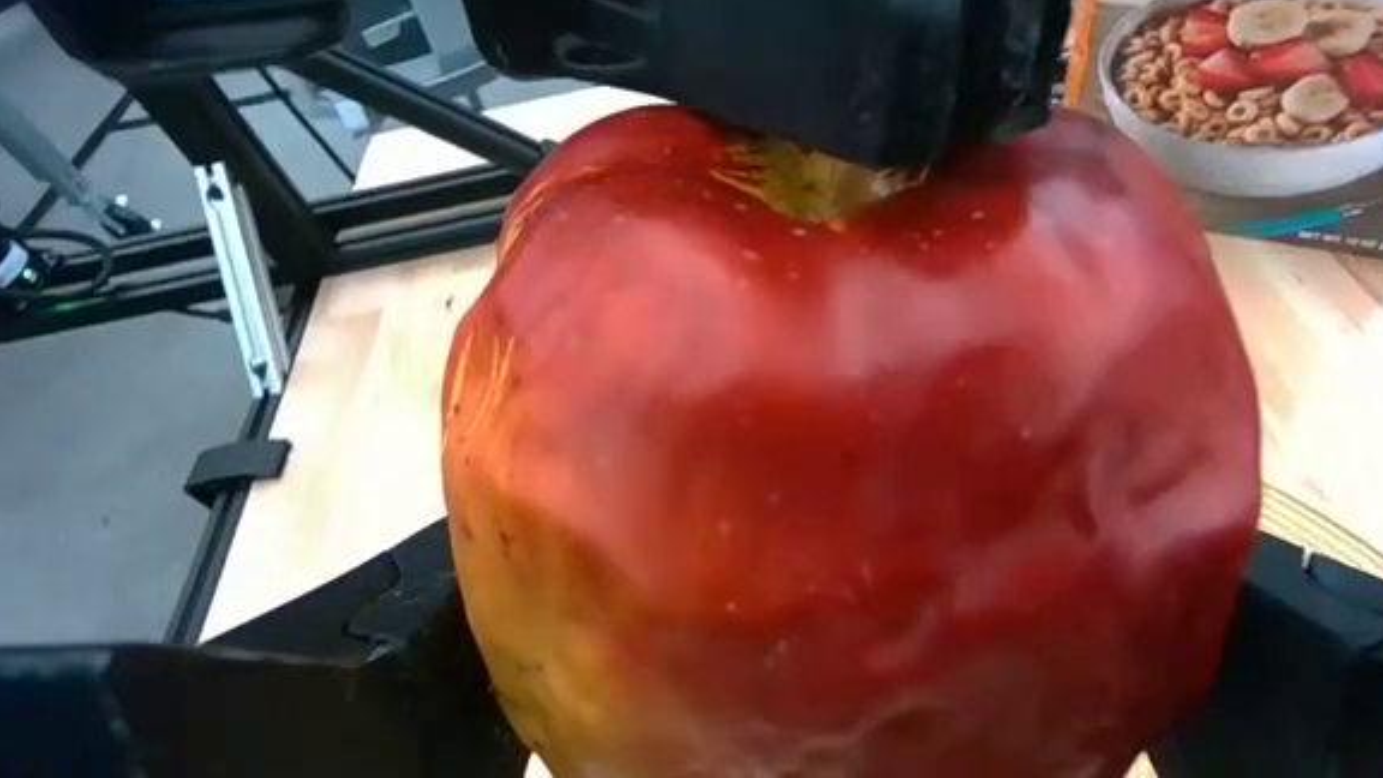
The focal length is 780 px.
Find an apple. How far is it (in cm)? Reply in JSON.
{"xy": [851, 433], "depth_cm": 5.8}
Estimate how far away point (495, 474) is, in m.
0.065
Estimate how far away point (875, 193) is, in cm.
6.7
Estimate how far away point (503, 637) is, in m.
0.067
